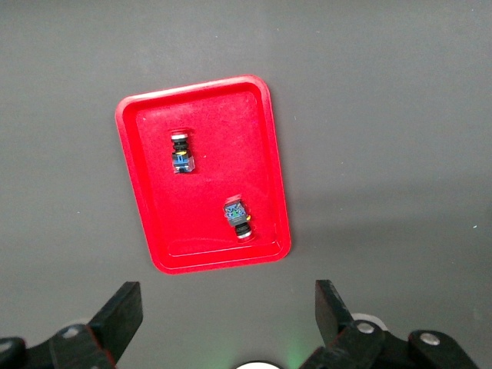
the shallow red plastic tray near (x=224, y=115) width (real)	264 millimeters
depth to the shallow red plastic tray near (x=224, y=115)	523 millimeters
